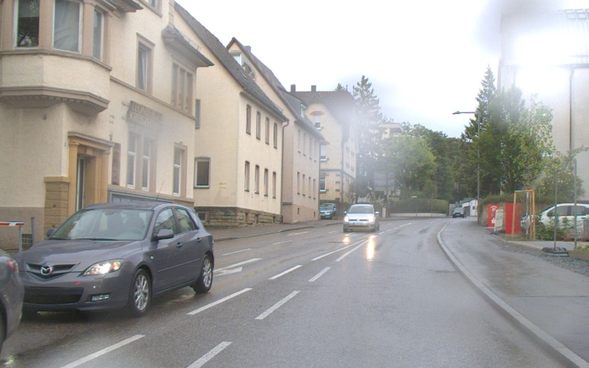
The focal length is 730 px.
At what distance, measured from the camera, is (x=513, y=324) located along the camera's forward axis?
9.27m

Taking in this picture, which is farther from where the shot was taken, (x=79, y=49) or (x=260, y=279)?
(x=79, y=49)

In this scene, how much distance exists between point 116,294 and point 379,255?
1240cm

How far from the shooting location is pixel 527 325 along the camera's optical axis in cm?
879

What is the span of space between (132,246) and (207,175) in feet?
123

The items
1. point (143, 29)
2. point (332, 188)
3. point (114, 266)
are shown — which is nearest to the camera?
point (114, 266)

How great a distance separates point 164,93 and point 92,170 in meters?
6.14

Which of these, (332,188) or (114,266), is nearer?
(114,266)

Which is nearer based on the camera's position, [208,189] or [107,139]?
[107,139]

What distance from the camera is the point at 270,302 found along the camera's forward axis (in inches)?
423

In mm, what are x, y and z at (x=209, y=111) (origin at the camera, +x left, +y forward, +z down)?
(4606, 39816, -3744)

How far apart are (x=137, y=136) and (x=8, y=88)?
6.18 meters

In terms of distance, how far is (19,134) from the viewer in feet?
73.0

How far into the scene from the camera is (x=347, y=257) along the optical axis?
19.4 m

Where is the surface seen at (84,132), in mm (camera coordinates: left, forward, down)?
(6591, 23107, -1537)

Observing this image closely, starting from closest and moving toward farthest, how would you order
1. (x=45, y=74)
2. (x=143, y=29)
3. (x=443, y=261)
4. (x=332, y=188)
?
(x=443, y=261), (x=45, y=74), (x=143, y=29), (x=332, y=188)

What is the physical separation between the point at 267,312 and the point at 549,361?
3.89m

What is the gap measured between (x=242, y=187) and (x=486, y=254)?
21165 mm

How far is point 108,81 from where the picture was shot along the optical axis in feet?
76.6

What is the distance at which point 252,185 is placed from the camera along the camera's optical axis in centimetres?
4174

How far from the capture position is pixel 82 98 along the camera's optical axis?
22.2 metres

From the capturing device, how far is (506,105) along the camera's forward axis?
4862 cm

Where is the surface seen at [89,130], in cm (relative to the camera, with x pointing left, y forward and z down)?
(652, 2342, -162)
